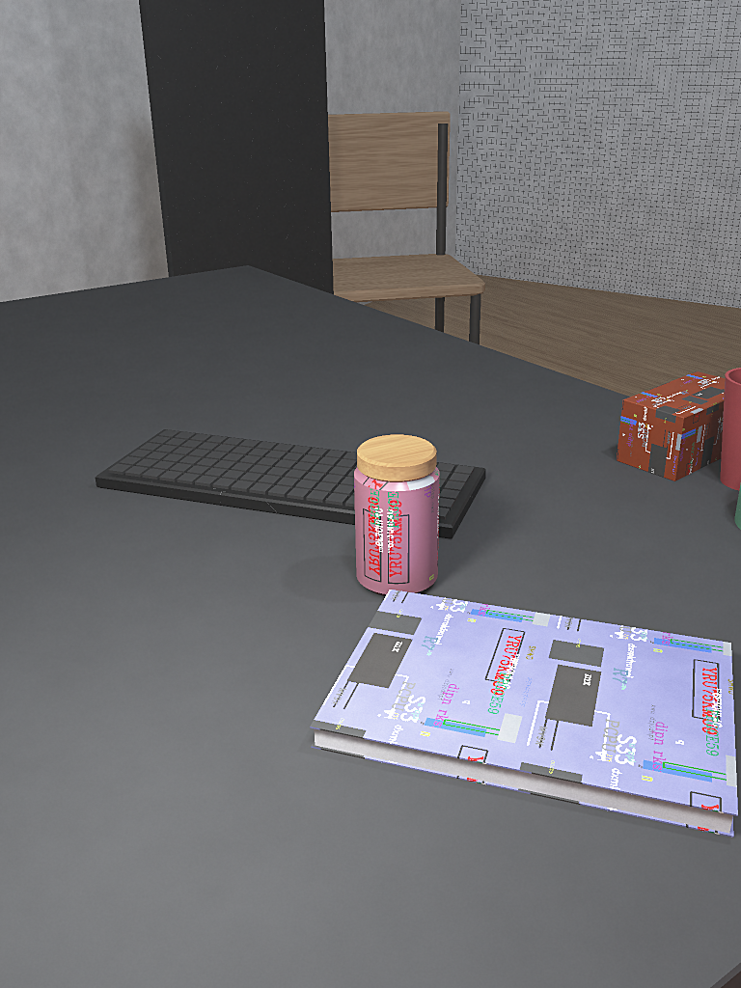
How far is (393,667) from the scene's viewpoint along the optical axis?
0.613 meters

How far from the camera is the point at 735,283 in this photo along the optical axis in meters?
3.902

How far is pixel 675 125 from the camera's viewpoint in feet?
12.511

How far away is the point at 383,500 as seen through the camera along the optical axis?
680 millimetres

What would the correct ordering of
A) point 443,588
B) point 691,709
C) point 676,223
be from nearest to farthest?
1. point 691,709
2. point 443,588
3. point 676,223

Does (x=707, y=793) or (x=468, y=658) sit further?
(x=468, y=658)

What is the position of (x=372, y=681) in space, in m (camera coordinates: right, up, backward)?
(0.002, -0.121, -0.599)

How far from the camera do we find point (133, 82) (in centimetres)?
281.1

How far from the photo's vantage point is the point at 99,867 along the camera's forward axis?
1.593ft

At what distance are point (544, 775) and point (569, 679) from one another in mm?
92

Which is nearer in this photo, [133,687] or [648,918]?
[648,918]

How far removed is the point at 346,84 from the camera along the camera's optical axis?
362.9 cm

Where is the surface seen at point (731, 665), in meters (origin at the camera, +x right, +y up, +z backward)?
(0.236, -0.112, -0.609)

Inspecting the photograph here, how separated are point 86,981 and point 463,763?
0.225 meters

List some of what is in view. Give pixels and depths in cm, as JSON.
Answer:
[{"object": "box", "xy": [673, 426], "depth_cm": 88.6}, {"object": "book", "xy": [542, 708], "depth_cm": 57.2}]

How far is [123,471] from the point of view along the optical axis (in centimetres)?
90.4

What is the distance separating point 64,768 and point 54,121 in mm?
2502

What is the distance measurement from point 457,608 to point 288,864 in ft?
0.800
